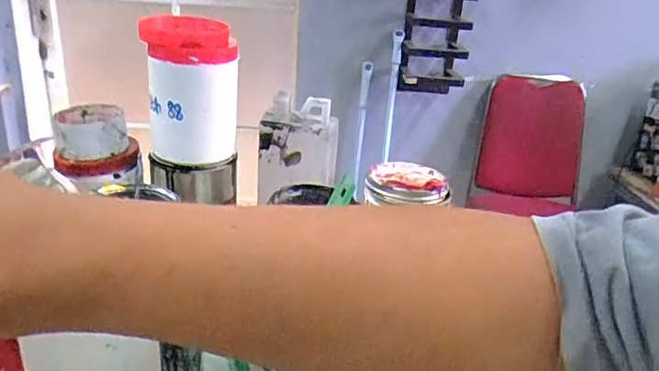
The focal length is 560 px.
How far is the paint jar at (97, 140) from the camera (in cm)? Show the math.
Edge pixels: (52, 154), (141, 154)
Real span ≈ 10.9 cm
Span in pixels = 141 - 52 = 89 px
Depth = focal length · real span / span in pixels = 560 · 10.9 / 89 = 68.6 cm
